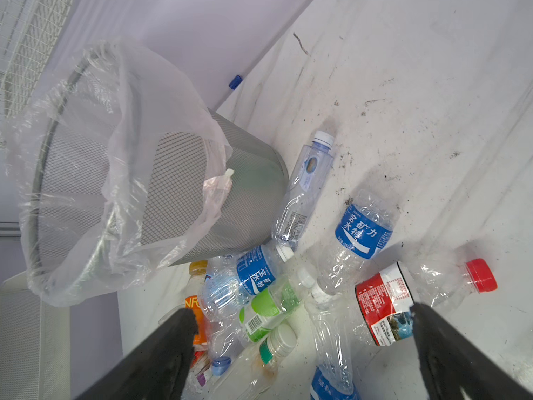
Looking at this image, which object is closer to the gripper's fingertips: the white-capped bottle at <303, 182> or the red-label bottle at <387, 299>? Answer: the red-label bottle
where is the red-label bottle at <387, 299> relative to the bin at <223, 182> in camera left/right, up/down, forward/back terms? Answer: right 19.8cm / down 13.5cm / forward 1.5cm
